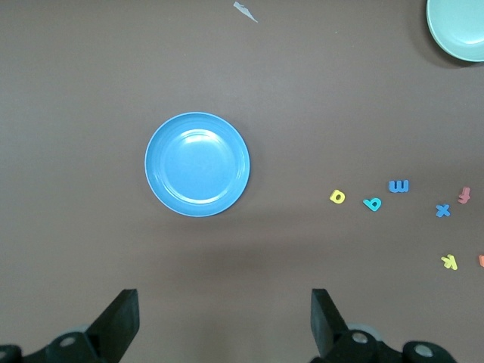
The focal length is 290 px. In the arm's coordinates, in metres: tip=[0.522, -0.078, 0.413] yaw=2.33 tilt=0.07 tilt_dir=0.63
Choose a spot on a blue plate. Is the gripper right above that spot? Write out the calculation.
Blue plate: pixel (197, 162)
Going straight down, the gripper lands at: (241, 183)
Gap right in the picture ~ -0.083 m
Gap up in the picture ~ 0.040 m
Picture right, in the arm's axes = (cos(yaw), sin(yaw)) = (cos(2.33), sin(2.33)) = (-0.688, 0.725)
Picture up, in the arm's axes = (-sin(yaw), cos(yaw)) = (-0.725, -0.688)
Move = gap right * picture right + gap up * picture up = -0.083 * (-0.688, 0.725) + 0.040 * (-0.725, -0.688) = (0.028, -0.088) m
Goal = tip + move = (0.522, -0.078) + (0.028, -0.088) = (0.550, -0.166) m
Distance to move = sqrt(0.028**2 + (-0.088)**2) = 0.092 m
Lined up (within 0.02 m)? 0.092 >= 0.02, so no
